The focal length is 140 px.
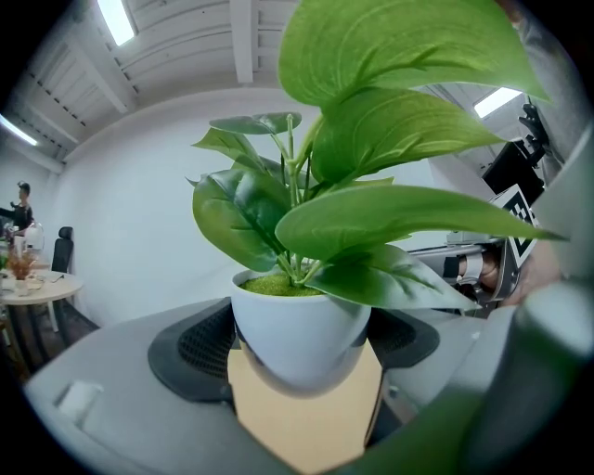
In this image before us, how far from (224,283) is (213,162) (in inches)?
35.52

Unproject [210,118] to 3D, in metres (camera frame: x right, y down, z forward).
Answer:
(-0.824, -1.086, 0.946)

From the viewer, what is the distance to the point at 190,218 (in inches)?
33.34

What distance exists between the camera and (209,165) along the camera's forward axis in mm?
907

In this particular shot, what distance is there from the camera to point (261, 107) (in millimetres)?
1039

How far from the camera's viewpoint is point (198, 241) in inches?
33.10

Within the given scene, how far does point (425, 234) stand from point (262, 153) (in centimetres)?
141.9

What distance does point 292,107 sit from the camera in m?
1.093

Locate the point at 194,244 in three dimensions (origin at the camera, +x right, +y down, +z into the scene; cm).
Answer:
(-71.9, 6.9, 83.4)

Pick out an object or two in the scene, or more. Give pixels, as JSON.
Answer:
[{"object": "potted plant", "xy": [299, 330]}]

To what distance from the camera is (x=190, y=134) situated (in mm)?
901

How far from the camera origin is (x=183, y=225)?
2.728 feet

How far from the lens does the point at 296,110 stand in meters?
1.094
